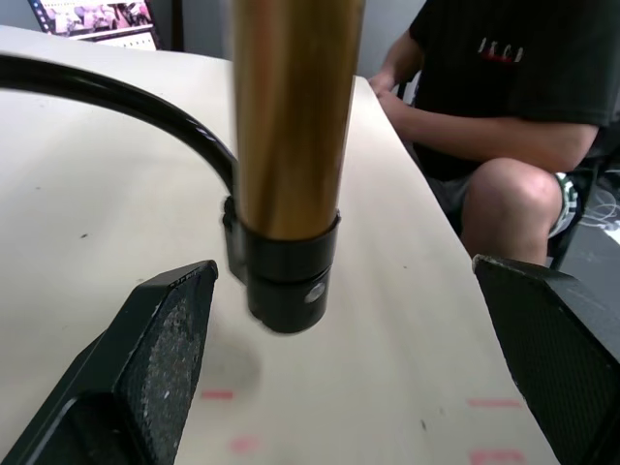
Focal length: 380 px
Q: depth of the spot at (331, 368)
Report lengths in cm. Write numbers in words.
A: fourteen centimetres
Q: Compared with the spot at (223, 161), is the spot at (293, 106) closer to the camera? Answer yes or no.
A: yes
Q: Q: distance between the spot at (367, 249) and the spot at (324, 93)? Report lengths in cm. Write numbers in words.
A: fourteen centimetres
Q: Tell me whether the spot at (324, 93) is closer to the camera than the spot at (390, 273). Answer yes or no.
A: yes
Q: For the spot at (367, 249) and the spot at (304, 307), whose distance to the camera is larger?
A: the spot at (367, 249)
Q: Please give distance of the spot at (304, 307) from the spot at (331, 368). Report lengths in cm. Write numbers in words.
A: four centimetres
